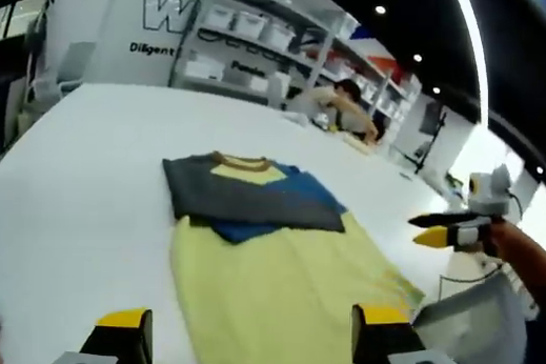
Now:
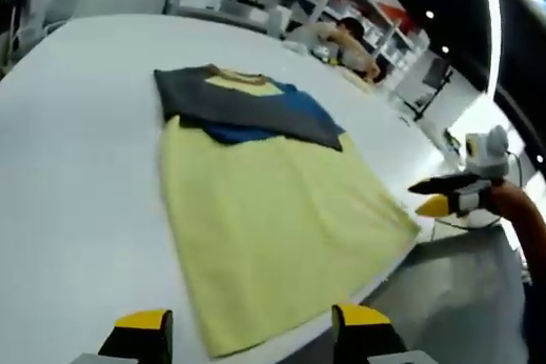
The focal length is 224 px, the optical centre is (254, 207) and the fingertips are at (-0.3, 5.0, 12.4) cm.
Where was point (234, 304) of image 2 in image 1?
out of view
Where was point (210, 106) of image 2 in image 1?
[217, 203]
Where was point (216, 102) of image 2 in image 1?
[222, 198]
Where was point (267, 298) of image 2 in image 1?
out of view
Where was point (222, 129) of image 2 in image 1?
[229, 227]
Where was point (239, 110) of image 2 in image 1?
[244, 205]
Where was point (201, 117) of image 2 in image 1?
[209, 215]
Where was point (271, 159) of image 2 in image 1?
[277, 253]
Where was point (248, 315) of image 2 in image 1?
out of view
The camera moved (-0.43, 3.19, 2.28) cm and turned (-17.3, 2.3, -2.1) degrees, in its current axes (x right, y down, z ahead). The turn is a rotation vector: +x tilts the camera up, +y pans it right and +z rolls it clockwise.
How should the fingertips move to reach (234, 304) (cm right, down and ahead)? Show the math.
Same point in image 1: out of view, so can't triangulate
Depth ≈ 15.2 cm
Right of the camera ≈ -1.4 cm
Down from the camera ≈ 7.1 cm
From the fingertips = (right, down, depth) − fingertips = (-1.4, 7.1, 15.2) − (-0.3, 5.0, 12.4) = (-1.1, 2.1, 2.8) cm
Between the fingers? no
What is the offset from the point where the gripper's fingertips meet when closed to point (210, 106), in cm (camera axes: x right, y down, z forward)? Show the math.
Same point in image 1: (217, 203)
Lens distortion: too large to triangulate
Depth ≈ 26.7 cm
Right of the camera ≈ -5.6 cm
Down from the camera ≈ -13.1 cm
From the fingertips = (right, down, depth) − fingertips = (-5.6, -13.1, 26.7) − (-0.3, 5.0, 12.4) = (-5.3, -18.1, 14.3) cm
Between the fingers? no
